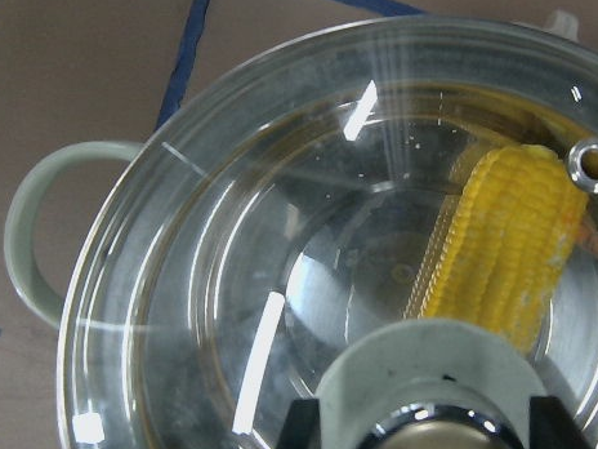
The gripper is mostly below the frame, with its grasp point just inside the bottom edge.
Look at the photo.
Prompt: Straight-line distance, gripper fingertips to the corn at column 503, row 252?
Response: 93 mm.

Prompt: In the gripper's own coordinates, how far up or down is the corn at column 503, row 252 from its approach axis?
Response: Up: 34 mm.

